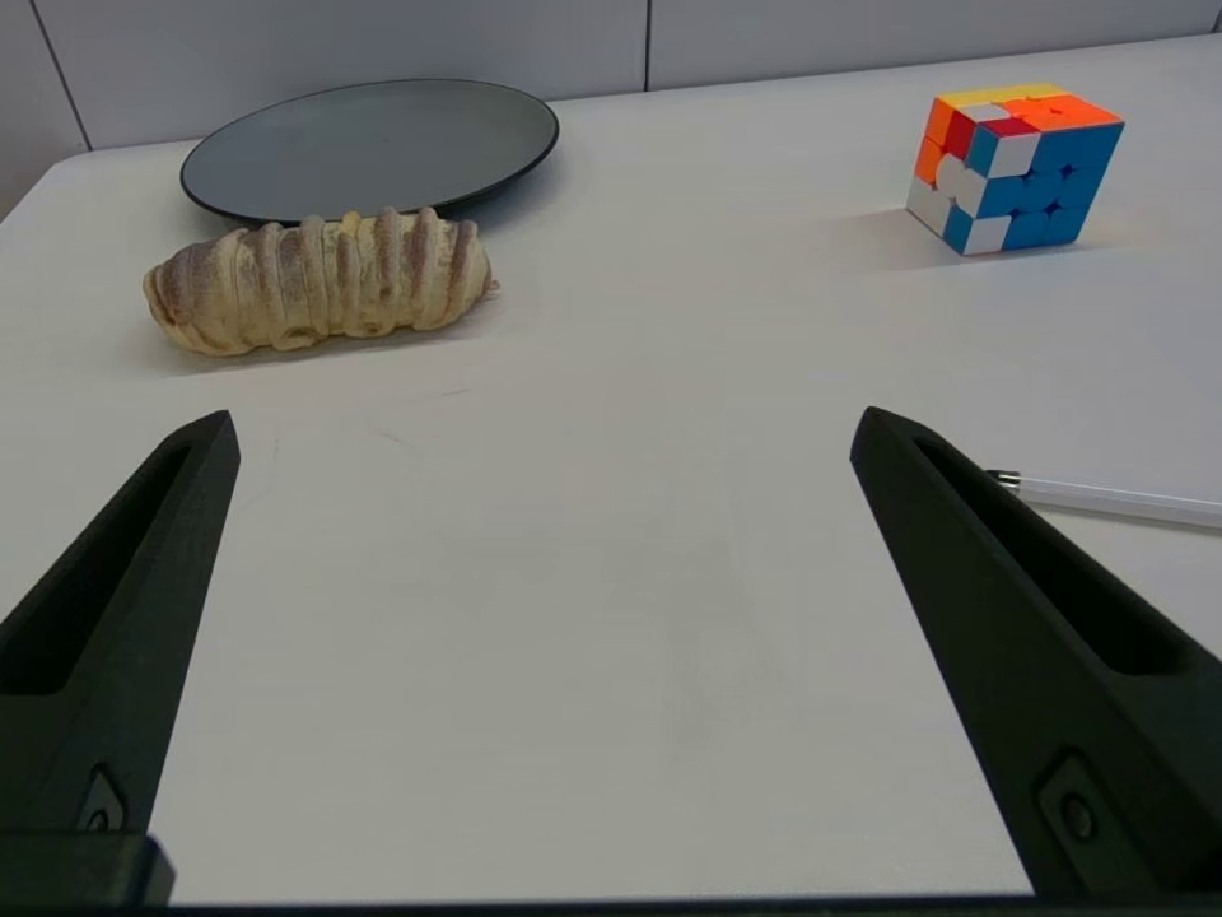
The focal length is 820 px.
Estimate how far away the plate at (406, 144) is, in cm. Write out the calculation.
Physical size ≈ 22.0 cm
Edge pixels: (182, 169), (558, 129)
Apparent size = √((558 − 182)² + (169 − 129)²) = 378 px
Distance = focal length × physical size / apparent size = 820 × 22.0 / 378 = 47.7 cm
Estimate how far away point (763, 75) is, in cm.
59.2
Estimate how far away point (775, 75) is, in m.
0.592
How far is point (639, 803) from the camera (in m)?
0.200
